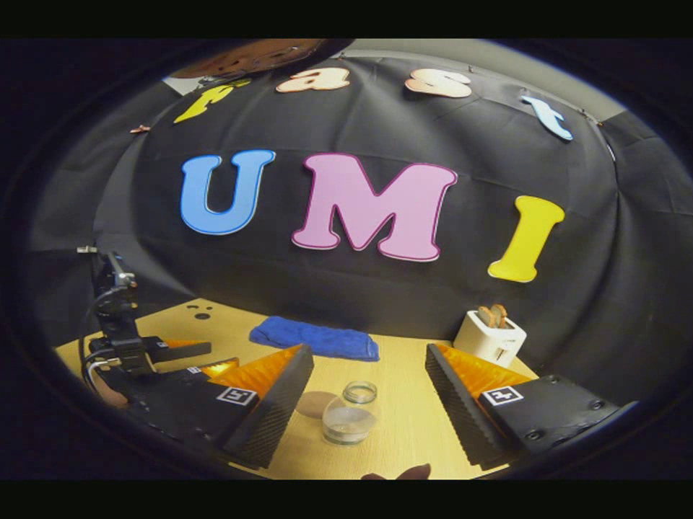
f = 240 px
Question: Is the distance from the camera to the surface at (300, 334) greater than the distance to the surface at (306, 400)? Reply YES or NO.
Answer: YES

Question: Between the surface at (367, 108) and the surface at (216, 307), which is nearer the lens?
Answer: the surface at (367, 108)

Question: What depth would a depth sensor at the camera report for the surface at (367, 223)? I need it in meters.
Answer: ~0.572m

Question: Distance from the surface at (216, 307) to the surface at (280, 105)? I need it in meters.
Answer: ~0.761m

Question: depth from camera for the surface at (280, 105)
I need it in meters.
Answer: ~0.519m

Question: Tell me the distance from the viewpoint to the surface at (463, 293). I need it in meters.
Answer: ~0.610m

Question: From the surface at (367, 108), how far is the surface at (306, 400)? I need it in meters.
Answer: ~0.806m

